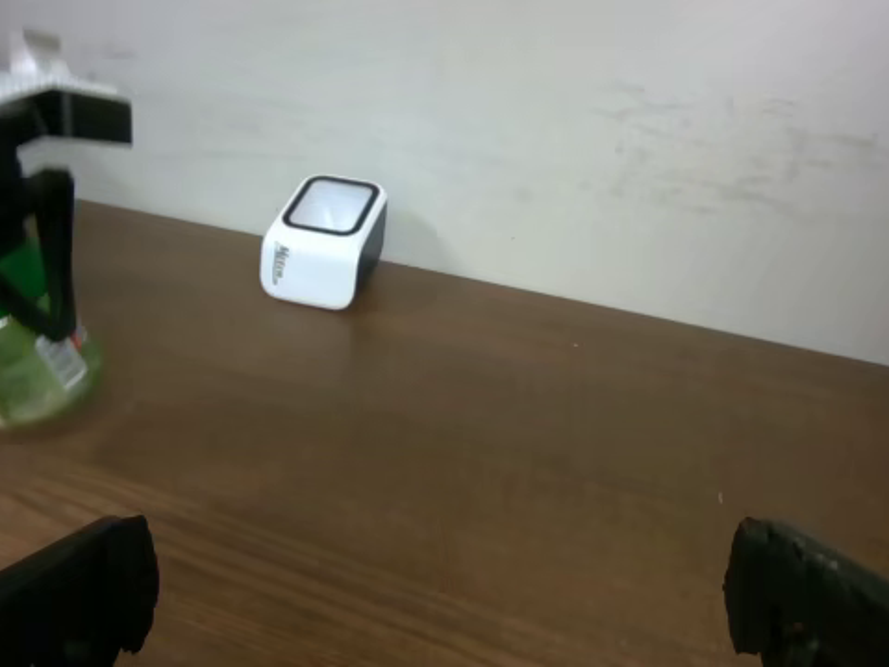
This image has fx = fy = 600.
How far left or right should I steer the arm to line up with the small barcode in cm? left by 18.4
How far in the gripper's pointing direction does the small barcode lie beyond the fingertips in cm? 19.0
